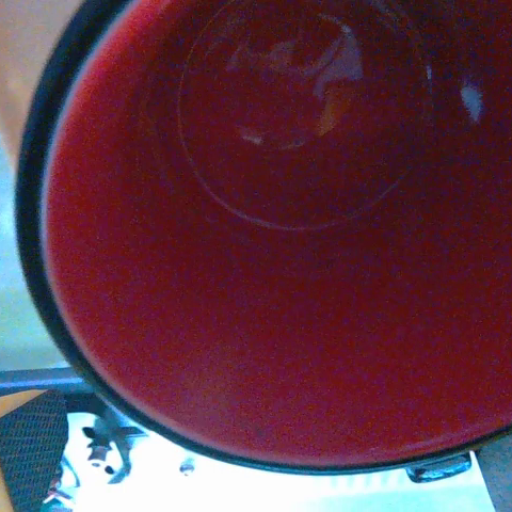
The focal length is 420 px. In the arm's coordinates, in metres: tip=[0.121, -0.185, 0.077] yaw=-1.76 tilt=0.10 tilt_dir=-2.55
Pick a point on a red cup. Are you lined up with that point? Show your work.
Red cup: pixel (309, 221)
Going straight down, the gripper lands at: (254, 240)
Offset right in the picture ~ 0.018 m
Offset up in the picture ~ 0.015 m
Picture right, in the arm's axes = (cos(yaw), sin(yaw)) = (cos(-1.76), sin(-1.76)) = (-0.188, -0.982)
Picture up, in the arm's axes = (-sin(yaw), cos(yaw)) = (0.982, -0.188)
Move = offset right * picture right + offset up * picture up = 0.018 * (-0.188, -0.982) + 0.015 * (0.982, -0.188) = (0.011, -0.020) m
Target = tip + move = (0.121, -0.185) + (0.011, -0.020) = (0.132, -0.205) m
Length of the move = sqrt(0.011**2 + (-0.020)**2) = 0.023 m
Lined up (within 0.02 m)? 0.023 >= 0.02, so no
